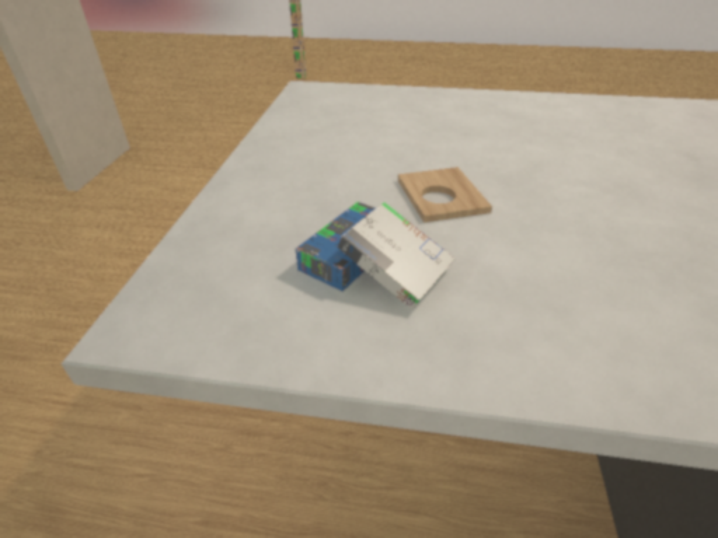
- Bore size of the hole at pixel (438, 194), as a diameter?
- 40 millimeters.
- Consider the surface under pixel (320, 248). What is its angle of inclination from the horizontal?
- 0°.
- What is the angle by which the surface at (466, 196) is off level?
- 0°.
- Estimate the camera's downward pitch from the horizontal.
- 40°.
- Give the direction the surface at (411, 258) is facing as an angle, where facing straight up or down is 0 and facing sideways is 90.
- 23°.
